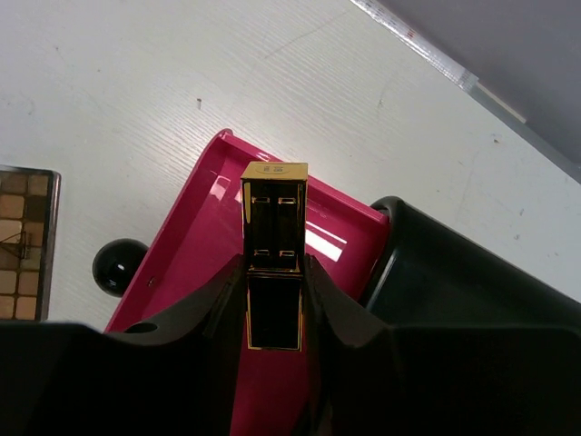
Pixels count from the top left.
Estimate how far from the lens point (423, 61) is.
[A] 30.9 inches
[B] 14.0 inches
[C] 20.8 inches
[D] 45.8 inches
-> [B]
How far into the scene is point (557, 196), counting from the camera?
[A] 15.1 inches
[B] 28.9 inches
-> [A]
I need to know if point (115, 291) is closer than 10 inches to the camera.
[A] No
[B] Yes
-> [B]
Give me the depth of point (196, 185).
[A] 13.0 inches
[B] 7.2 inches
-> [B]
Does point (396, 234) appear deeper in the image than point (243, 204)?
[A] Yes
[B] No
-> [A]
What is the distance between the camera and point (129, 222)?
[A] 24.9 inches
[B] 6.0 inches
[C] 12.2 inches
[D] 50.8 inches
-> [C]
